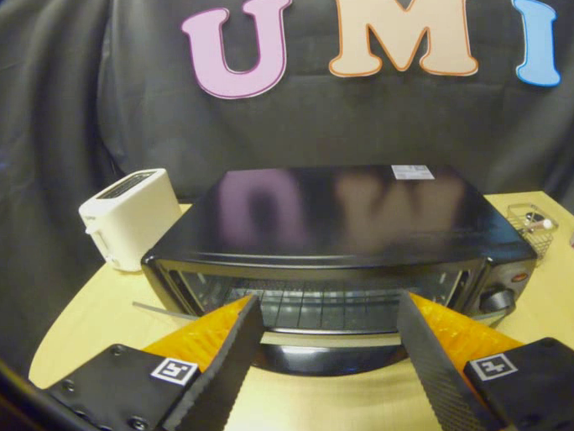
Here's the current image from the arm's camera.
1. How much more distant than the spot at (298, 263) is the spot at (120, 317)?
7.2 in farther.
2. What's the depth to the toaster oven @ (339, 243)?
Roughly 8.1 in.
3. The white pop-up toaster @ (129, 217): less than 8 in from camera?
No.
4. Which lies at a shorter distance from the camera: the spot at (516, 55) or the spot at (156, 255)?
The spot at (156, 255) is nearer.
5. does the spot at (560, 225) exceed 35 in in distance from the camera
No.
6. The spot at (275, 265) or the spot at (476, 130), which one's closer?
The closer one is the spot at (275, 265).
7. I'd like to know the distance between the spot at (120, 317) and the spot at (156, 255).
Around 11.3 in, point to point.
